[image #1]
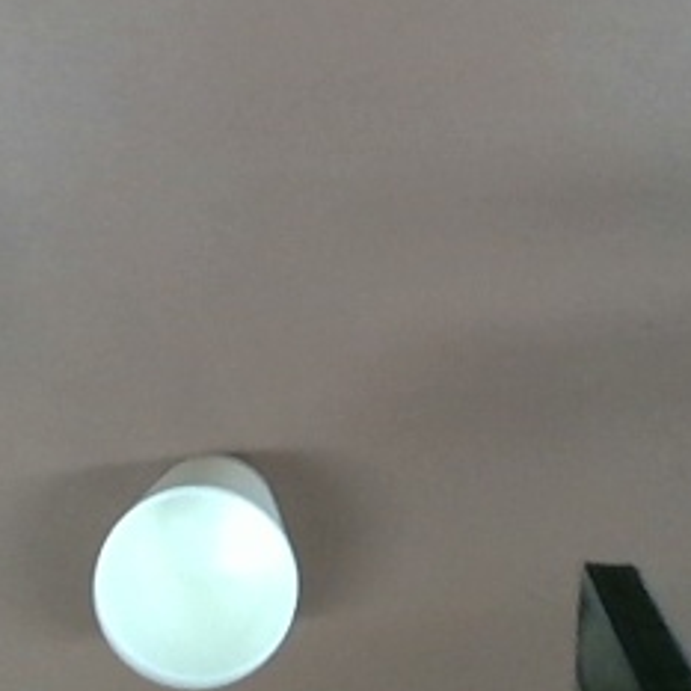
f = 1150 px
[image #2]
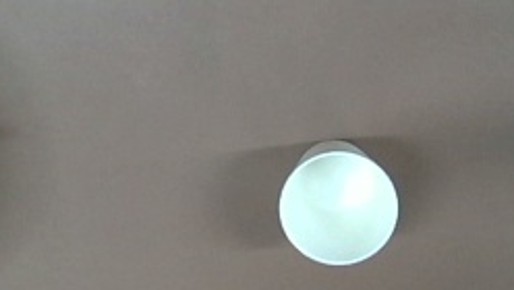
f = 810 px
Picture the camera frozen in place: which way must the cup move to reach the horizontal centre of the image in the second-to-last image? right
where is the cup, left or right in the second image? right
